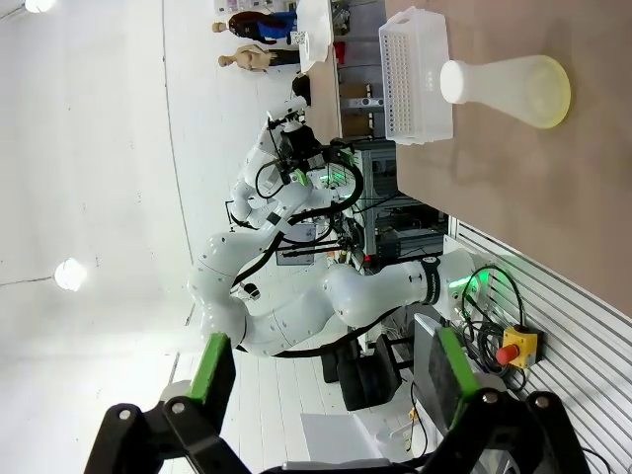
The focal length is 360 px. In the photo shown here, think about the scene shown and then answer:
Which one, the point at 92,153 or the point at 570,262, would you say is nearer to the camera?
the point at 570,262

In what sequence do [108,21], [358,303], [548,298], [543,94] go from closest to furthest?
1. [543,94]
2. [548,298]
3. [358,303]
4. [108,21]

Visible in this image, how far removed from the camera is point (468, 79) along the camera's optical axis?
35.1cm

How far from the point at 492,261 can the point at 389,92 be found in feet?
1.60

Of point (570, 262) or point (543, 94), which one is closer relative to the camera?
point (543, 94)

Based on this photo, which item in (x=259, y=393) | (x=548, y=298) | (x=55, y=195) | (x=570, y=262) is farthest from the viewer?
(x=55, y=195)

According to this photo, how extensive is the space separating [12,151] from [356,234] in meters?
4.30

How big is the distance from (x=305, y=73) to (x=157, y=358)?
2.92 meters

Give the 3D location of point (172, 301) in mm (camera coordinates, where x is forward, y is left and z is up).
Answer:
(4179, 1802, -762)

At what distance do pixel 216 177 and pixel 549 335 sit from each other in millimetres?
3820

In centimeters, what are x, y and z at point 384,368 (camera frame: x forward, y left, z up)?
(259.7, -52.2, -98.5)

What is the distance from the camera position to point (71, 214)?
142.25 inches

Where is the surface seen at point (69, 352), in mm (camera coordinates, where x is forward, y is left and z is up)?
(3108, 2691, -1213)

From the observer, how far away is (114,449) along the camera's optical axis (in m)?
0.07

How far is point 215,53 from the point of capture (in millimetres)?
3529

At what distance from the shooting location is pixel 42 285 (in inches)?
146.45

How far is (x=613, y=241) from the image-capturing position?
1.065 feet

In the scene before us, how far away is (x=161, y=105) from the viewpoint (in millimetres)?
3550

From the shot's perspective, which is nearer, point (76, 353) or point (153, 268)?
point (76, 353)

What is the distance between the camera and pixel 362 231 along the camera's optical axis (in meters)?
2.02

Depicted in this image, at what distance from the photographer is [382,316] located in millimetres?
843

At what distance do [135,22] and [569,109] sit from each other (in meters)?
4.38

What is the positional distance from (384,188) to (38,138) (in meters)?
4.00
